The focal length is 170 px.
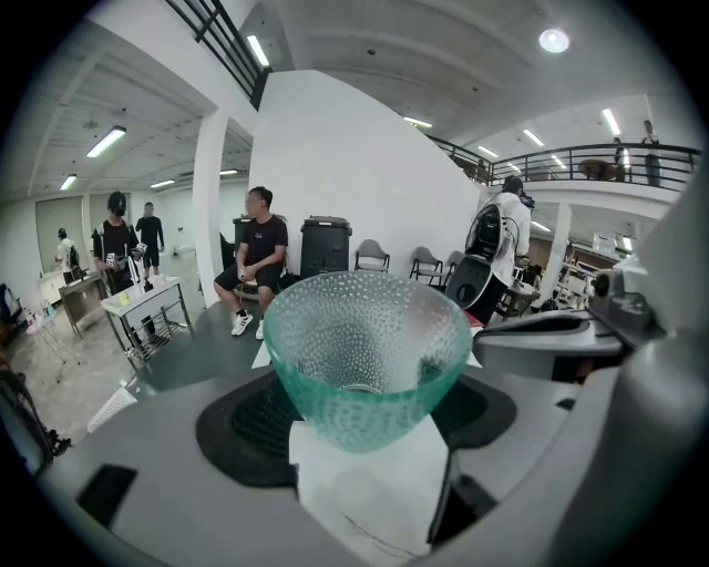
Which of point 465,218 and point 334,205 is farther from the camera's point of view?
point 465,218

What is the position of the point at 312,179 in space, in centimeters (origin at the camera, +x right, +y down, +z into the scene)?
(-66.5, -156.7, 226.8)

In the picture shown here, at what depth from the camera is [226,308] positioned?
1.71 metres

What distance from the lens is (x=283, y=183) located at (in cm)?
222.3

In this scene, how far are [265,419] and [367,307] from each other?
0.240ft

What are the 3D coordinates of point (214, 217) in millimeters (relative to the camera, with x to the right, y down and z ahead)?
(-1678, -770, 1547)

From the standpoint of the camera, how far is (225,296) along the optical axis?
1243 millimetres

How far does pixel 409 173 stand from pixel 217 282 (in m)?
2.97

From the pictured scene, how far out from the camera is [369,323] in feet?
0.30

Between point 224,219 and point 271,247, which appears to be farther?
point 224,219

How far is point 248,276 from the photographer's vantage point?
128.5 centimetres

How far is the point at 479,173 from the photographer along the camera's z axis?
3955mm

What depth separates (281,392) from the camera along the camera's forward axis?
0.06 m

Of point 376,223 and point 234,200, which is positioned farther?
point 234,200

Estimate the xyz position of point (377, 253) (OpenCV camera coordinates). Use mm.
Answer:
(331, -480, 2657)

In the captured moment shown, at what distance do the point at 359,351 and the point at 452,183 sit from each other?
136.94 inches

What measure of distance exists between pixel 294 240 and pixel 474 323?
8.527ft

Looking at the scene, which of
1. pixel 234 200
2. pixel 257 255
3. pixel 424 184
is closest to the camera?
pixel 257 255

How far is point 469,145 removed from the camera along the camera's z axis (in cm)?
393.8

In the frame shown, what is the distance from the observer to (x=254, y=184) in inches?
85.10

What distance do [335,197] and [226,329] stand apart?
2.26m

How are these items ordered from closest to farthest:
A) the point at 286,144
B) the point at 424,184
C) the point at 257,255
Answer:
the point at 257,255 → the point at 286,144 → the point at 424,184

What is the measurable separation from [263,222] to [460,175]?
10.753ft
